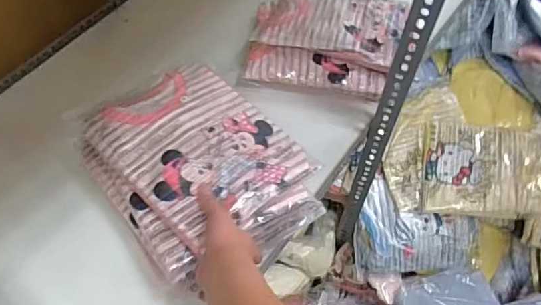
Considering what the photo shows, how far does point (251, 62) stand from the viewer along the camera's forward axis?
882 millimetres

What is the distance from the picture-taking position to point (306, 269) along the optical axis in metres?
1.156

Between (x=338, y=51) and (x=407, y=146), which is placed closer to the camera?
(x=338, y=51)

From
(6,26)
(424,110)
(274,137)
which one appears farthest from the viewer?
(424,110)

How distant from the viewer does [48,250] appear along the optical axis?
28.44 inches

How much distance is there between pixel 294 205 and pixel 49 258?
390 millimetres

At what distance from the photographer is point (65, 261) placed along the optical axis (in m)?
0.720

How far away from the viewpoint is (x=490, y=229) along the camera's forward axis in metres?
1.097

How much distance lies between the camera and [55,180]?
2.499 ft

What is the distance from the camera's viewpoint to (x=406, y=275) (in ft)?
3.510

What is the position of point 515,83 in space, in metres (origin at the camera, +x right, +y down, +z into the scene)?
(0.582, -0.160, 1.132)

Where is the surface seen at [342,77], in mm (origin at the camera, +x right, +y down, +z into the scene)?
(131, -132, 864)

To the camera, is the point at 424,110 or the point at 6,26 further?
the point at 424,110

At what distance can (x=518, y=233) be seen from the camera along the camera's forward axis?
44.17 inches

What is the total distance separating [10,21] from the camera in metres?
1.015

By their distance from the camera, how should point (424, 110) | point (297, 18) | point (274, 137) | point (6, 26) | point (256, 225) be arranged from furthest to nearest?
point (424, 110) → point (6, 26) → point (297, 18) → point (274, 137) → point (256, 225)

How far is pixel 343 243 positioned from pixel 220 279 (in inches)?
27.58

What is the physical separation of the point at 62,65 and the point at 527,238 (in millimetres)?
1064

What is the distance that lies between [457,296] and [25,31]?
1111 millimetres

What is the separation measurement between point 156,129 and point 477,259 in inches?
31.71

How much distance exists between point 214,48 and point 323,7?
0.219 metres

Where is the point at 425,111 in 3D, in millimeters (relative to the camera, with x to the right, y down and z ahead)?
(369, -94, 1134)

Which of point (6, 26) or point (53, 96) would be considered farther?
point (6, 26)
